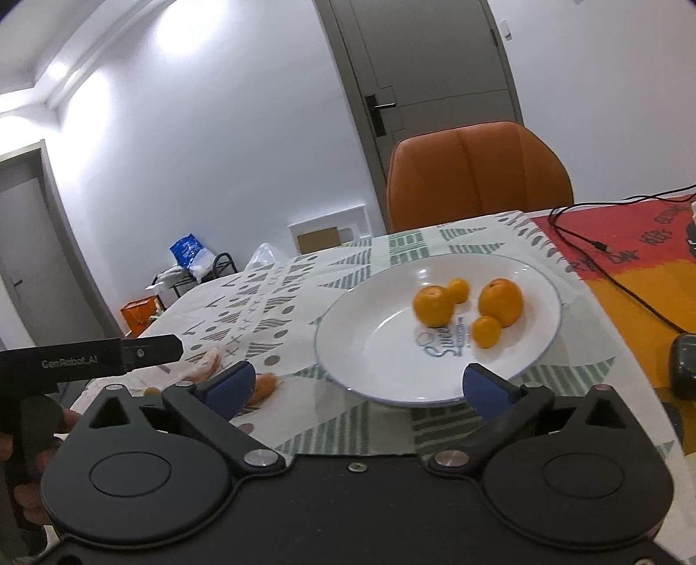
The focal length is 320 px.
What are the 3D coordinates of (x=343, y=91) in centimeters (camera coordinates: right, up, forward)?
(-7.2, 101.3, 146.2)

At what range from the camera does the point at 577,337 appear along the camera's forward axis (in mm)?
215

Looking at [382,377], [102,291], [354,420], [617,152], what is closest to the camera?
[354,420]

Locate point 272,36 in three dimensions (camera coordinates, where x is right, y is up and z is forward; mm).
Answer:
(-463, 1365, 1330)

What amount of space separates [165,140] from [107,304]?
4.972ft

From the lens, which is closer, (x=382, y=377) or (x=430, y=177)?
(x=382, y=377)

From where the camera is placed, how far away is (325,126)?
1.559 metres

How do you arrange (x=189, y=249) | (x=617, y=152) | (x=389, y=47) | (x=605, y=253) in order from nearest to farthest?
(x=605, y=253) < (x=617, y=152) < (x=389, y=47) < (x=189, y=249)

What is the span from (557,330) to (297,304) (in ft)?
1.010

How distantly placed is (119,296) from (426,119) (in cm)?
270.3

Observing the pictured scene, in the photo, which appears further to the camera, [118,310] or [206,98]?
[118,310]

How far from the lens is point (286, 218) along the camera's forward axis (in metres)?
1.823

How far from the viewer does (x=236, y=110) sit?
1547 millimetres

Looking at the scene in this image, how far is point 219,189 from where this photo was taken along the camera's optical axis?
178.0cm

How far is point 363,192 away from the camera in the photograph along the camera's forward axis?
1.704 meters

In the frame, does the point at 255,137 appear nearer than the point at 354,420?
No

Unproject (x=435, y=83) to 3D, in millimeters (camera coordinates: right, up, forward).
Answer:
(395, 1039, 1381)

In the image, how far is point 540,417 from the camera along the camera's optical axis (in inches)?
2.85

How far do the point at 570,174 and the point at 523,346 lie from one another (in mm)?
1265

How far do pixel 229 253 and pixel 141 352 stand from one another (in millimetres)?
1933

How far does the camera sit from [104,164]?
68.00 inches

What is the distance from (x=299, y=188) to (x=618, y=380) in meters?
1.763

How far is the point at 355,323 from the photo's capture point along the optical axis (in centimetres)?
30.7
